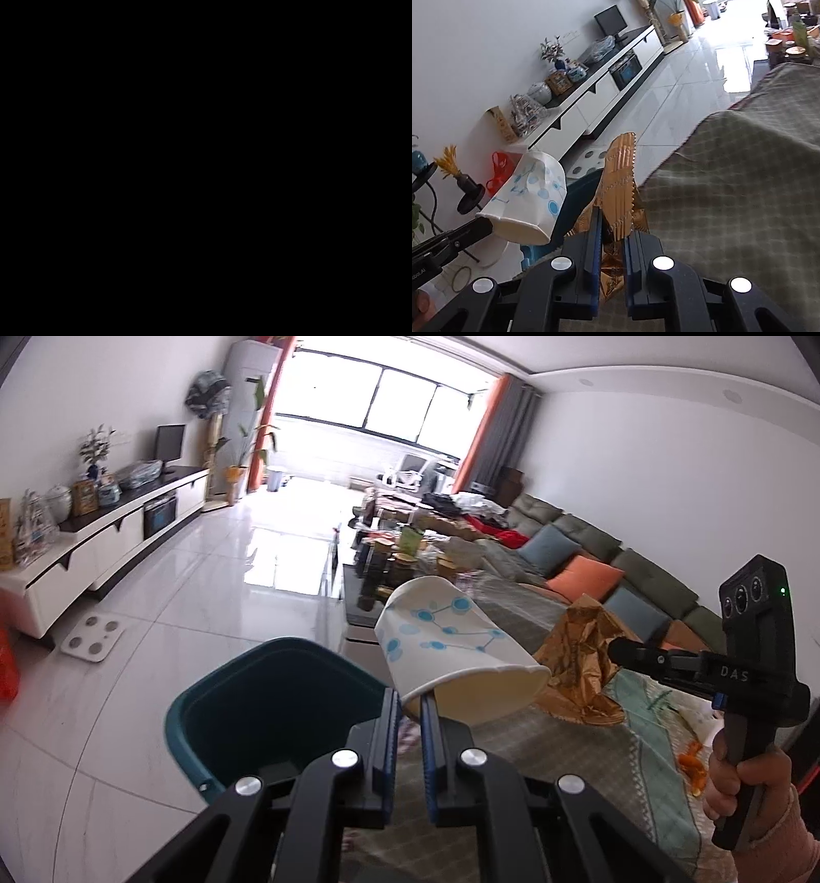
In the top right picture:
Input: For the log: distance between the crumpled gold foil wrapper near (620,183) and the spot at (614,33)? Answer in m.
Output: Roughly 2.663m.
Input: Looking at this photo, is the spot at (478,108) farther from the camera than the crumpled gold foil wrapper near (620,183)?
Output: yes
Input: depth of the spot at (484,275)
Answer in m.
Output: Approximately 1.308m.
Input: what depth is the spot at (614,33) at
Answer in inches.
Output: I'd estimate 94.3in.
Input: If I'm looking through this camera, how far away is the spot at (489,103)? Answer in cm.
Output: Around 161.3cm.
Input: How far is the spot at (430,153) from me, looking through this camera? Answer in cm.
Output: Around 131.7cm.
